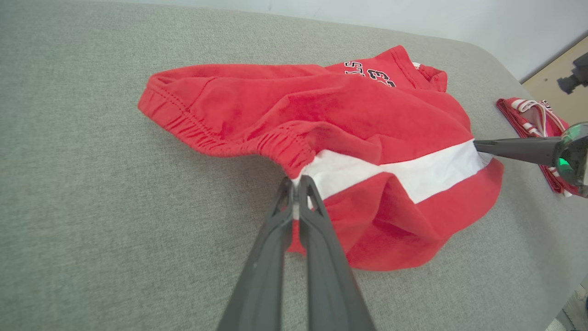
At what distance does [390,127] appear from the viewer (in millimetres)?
188

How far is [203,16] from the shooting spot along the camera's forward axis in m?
0.244

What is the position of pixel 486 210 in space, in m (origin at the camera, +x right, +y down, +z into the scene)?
(0.183, 0.049, 0.206)

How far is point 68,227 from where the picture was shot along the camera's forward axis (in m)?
0.116

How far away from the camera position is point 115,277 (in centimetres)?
11.3

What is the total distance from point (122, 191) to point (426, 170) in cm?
22.5

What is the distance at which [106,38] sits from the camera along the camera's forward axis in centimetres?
18.7

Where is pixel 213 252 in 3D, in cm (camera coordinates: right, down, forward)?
(-4.7, 5.5, 13.1)

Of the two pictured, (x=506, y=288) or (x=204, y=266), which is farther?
(x=506, y=288)

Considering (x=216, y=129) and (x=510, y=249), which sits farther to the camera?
(x=510, y=249)

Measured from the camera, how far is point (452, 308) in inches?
6.60

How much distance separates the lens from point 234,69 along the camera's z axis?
17.2 cm

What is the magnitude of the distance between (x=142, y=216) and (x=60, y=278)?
0.046 metres

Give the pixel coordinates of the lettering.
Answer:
(375,76)

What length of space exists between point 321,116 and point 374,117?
0.154ft

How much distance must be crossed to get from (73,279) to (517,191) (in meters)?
0.406

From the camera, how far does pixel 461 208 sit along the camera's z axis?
191 mm

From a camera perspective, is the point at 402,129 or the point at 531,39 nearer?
the point at 402,129
